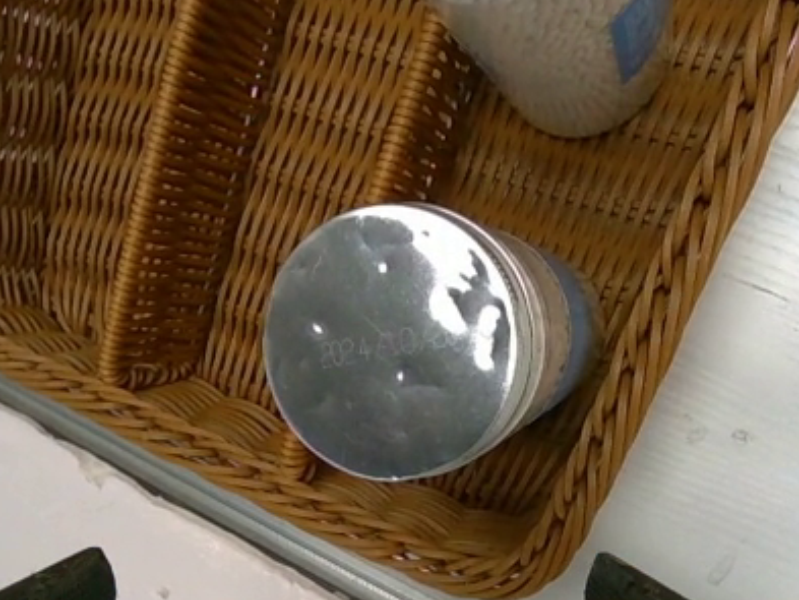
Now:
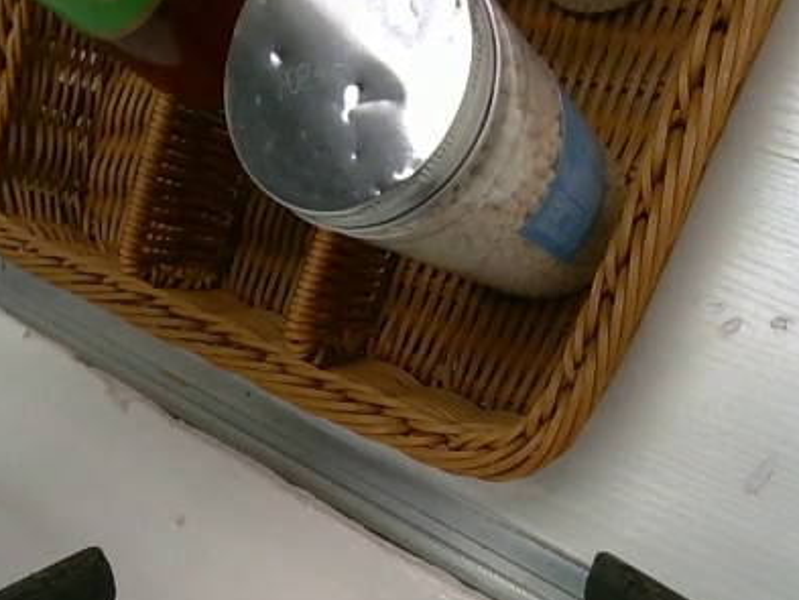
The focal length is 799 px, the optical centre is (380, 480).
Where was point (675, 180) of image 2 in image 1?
[661, 337]
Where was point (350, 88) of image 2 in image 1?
[395, 370]
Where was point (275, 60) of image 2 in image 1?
[317, 329]
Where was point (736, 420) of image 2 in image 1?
[701, 519]
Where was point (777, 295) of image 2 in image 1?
[739, 410]
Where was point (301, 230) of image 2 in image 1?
hidden
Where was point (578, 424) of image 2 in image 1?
[569, 554]
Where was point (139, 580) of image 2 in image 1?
out of view
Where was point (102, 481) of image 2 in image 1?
hidden
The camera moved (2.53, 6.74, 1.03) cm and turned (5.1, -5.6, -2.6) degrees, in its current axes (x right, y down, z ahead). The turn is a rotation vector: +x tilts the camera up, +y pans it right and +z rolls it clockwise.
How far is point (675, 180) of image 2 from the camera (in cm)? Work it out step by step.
Match in image 1: (661, 337)
Lens distortion: small
With the camera's turn undone = (661, 337) rotated by (-5.1, 5.6, 2.6) degrees = (753, 420)
Disparity in y = 420 - 180 = 240 px
Pixels from centre = 420 - 480 = -60 px
Depth = (focal length * move down - pixels from centre * move ahead) / disparity = (799 * 6.74 - (-60) * 1.03) / 240 = (5385.26 - (-61.8)) / 240 = 5447.06 / 240 = 22.7 cm
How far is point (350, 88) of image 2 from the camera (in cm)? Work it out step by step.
Match in image 1: (395, 370)
Lens distortion: small
With the camera's turn undone = (395, 370) rotated by (-5.1, 5.6, 2.6) degrees = (476, 444)
Disparity in y = 444 - 88 = 356 px
Pixels from centre = 444 - 480 = -36 px
Depth = (focal length * move down - pixels from centre * move ahead) / disparity = (799 * 6.74 - (-36) * 1.03) / 356 = (5385.26 - (-37.08)) / 356 = 5422.34 / 356 = 15.2 cm
